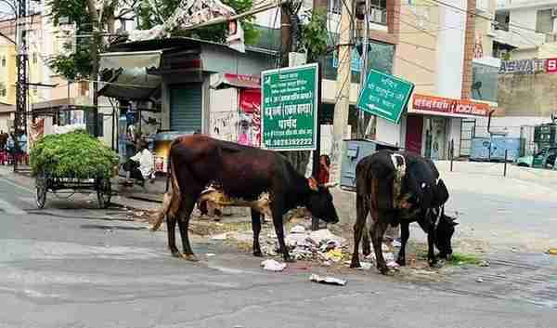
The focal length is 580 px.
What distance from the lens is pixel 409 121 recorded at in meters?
34.5

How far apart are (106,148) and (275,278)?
7623 millimetres

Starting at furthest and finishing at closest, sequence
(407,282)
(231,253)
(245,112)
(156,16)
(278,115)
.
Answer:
(156,16) → (245,112) → (278,115) → (231,253) → (407,282)

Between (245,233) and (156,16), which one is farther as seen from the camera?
(156,16)

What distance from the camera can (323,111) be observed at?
27969 mm

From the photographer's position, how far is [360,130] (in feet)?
40.9

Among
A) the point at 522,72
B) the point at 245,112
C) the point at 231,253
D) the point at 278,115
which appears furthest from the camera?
the point at 522,72

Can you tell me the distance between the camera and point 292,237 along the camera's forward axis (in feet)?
31.7

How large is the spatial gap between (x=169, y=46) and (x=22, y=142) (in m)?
16.0

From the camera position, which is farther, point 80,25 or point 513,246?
point 80,25

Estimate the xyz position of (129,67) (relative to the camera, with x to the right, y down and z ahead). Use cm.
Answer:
(-399, -259, 1555)

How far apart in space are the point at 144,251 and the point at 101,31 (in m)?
12.2

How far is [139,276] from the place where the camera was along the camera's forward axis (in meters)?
6.94

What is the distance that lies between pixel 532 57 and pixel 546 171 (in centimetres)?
2510

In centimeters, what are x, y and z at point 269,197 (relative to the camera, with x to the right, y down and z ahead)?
(-13, 51, 880)

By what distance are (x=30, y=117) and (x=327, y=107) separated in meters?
17.2

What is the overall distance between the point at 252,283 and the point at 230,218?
6.02 metres

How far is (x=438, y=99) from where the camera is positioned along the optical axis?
32188mm

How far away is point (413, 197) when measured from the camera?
330 inches

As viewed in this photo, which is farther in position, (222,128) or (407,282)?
(222,128)

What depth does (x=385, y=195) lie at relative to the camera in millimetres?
8156

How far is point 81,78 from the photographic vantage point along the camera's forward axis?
20719 millimetres

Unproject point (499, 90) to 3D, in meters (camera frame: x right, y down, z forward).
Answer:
(16.70, -5.53, 43.81)
